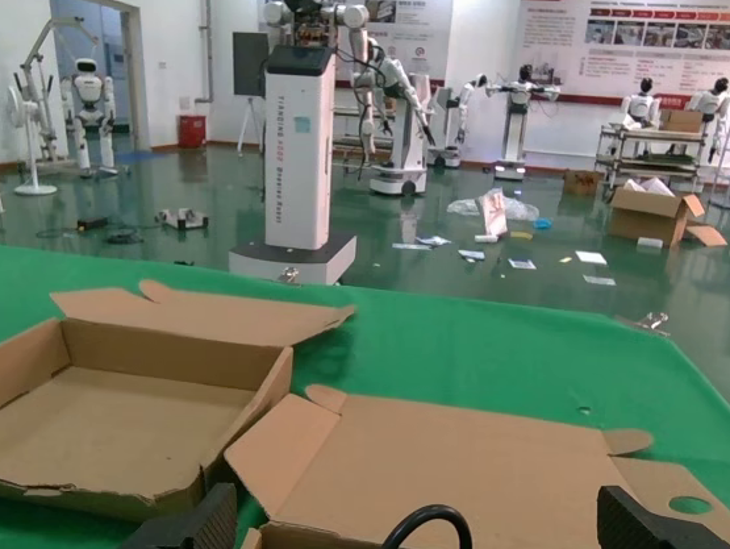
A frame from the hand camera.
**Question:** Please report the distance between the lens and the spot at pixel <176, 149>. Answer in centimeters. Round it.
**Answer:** 709 centimeters

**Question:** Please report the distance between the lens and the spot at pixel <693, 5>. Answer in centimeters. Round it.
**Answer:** 583 centimeters

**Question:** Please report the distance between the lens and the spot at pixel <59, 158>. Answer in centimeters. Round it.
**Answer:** 549 centimeters

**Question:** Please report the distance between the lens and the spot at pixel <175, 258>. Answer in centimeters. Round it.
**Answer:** 341 centimeters

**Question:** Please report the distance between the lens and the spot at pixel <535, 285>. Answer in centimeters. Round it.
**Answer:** 321 centimeters

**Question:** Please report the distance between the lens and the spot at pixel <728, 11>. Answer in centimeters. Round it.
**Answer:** 578 centimeters

